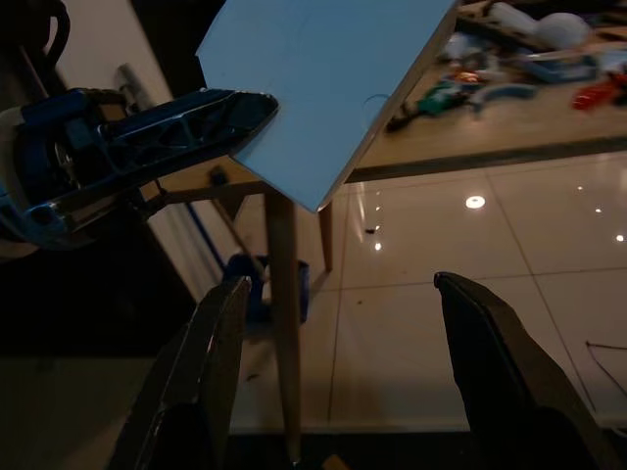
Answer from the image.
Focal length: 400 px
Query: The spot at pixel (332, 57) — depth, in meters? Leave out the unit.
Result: 0.178
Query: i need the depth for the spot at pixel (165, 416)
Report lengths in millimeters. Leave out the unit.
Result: 64
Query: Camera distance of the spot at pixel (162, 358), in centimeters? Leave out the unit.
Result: 8.0
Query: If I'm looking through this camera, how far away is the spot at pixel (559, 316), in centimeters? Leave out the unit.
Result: 100.7
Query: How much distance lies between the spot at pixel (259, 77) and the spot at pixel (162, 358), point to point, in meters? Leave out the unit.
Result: 0.146
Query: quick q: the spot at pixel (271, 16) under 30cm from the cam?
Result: yes
